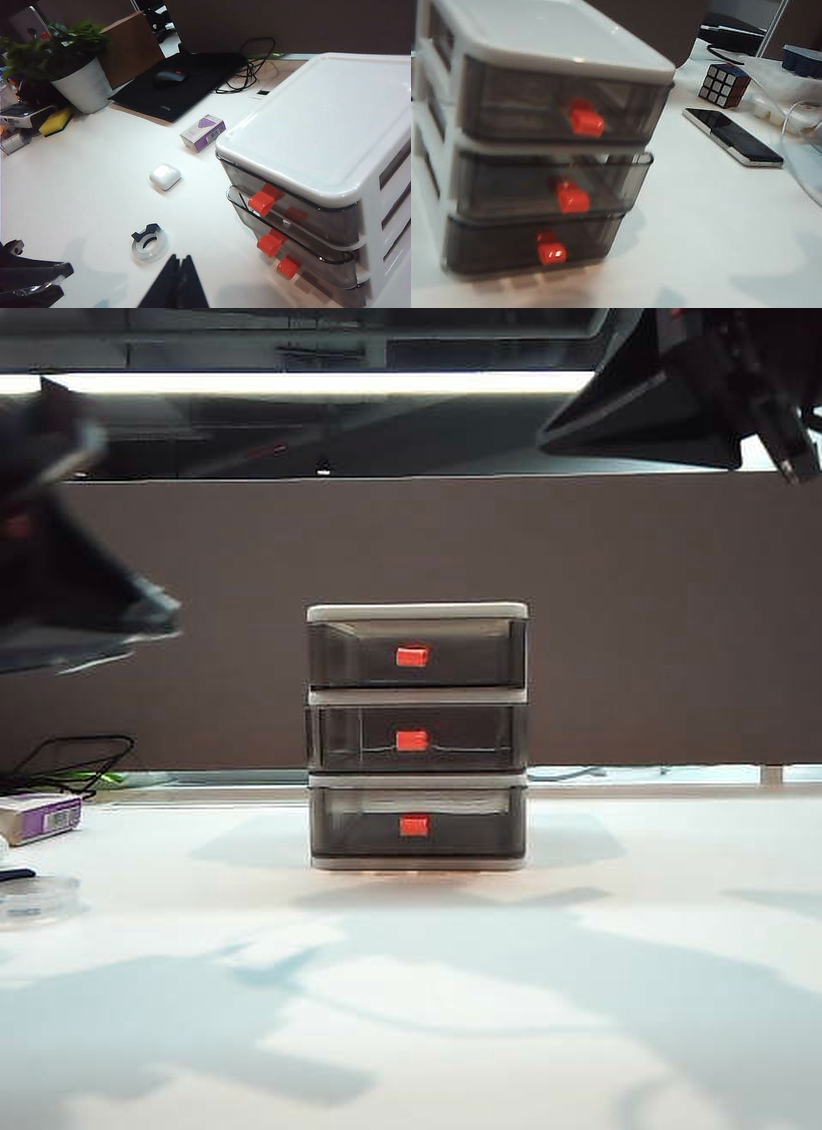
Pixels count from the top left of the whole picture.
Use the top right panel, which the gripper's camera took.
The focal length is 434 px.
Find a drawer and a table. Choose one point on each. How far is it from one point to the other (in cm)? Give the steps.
Drawer: at (532, 142), depth ≈ 25.2 cm
Table: at (732, 303), depth ≈ 35.6 cm
Gap across the image ≈ 18.9 cm
Depth gap = 35.6 − 25.2 = 10.4 cm
Distance = √(gap across the image² + depth gap²) = √(18.9² + 10.4²) = 21.6 cm
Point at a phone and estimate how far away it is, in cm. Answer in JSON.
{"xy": [732, 138], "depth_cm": 64.8}
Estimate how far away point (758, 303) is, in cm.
36.5
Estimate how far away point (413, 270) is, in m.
0.30
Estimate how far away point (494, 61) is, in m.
0.22
